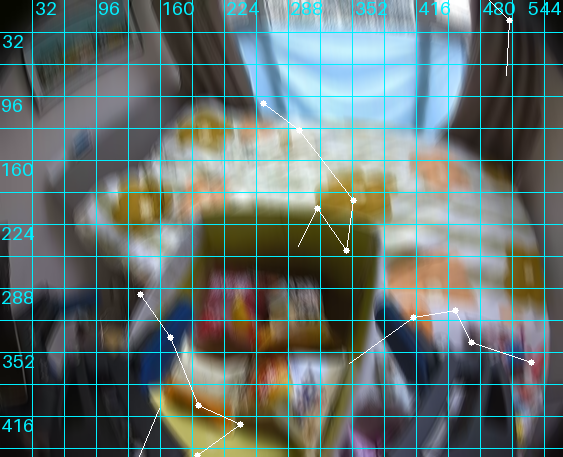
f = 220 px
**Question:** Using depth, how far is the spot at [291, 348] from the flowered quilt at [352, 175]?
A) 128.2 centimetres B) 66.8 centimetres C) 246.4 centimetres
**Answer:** B) 66.8 centimetres

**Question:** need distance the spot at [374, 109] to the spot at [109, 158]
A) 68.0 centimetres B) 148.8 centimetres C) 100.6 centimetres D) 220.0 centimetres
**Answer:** B) 148.8 centimetres

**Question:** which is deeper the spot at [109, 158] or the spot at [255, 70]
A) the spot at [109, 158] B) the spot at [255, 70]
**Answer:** B) the spot at [255, 70]

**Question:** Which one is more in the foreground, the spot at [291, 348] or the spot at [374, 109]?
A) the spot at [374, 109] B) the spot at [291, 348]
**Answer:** B) the spot at [291, 348]

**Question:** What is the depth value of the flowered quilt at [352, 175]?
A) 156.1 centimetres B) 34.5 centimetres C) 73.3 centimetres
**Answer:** C) 73.3 centimetres

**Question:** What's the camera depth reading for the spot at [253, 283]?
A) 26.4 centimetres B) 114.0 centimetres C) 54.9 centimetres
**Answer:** A) 26.4 centimetres

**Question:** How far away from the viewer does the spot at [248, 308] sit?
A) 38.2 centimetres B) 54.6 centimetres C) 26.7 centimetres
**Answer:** C) 26.7 centimetres

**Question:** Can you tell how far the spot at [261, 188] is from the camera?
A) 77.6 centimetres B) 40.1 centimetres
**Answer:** A) 77.6 centimetres

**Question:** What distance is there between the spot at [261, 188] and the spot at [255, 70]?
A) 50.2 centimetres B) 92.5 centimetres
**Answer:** B) 92.5 centimetres

